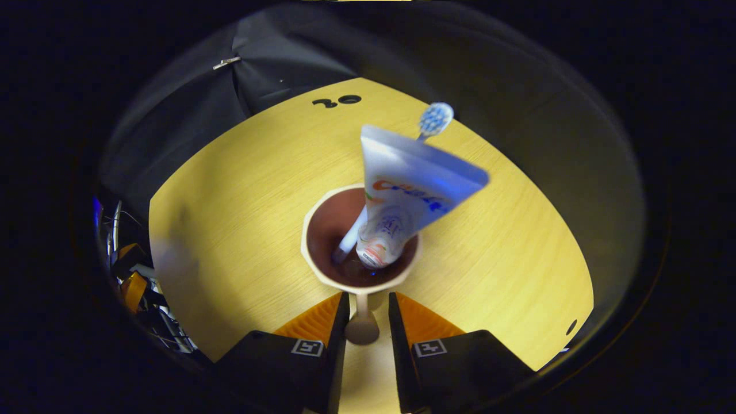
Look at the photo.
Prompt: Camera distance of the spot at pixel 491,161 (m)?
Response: 0.279

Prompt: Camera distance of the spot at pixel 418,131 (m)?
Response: 0.313

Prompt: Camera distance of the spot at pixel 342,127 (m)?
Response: 0.320

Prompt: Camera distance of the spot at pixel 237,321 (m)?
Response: 0.160

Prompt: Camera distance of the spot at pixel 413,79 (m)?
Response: 0.301

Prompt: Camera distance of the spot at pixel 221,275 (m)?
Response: 0.190

